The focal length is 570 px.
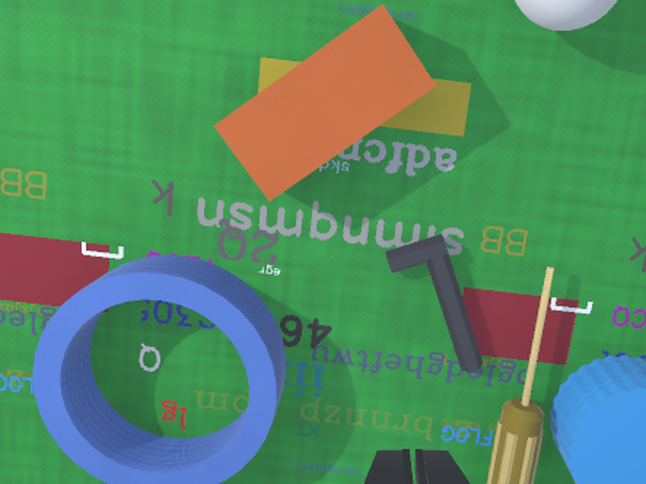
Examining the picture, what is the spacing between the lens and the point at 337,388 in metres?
0.259

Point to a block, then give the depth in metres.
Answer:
(325, 104), 0.204 metres

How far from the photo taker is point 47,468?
0.283m

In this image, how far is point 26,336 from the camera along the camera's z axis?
0.874 feet

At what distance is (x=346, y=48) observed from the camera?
0.650ft

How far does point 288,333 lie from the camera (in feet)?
0.834

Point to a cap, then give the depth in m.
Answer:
(632, 436), 0.222 m

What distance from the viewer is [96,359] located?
266 millimetres

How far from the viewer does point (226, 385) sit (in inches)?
10.38

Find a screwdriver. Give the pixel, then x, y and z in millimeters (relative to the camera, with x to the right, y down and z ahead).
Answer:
(516,446), at (82, 86, 238)

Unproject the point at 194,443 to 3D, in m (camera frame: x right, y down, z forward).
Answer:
(-0.056, 0.090, 0.267)

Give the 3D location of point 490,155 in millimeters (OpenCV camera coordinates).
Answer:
(69, -36, 226)

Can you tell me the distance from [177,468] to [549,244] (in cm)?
18.2

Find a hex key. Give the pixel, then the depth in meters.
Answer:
[445,293], 0.234 meters

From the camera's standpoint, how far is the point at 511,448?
0.239 metres
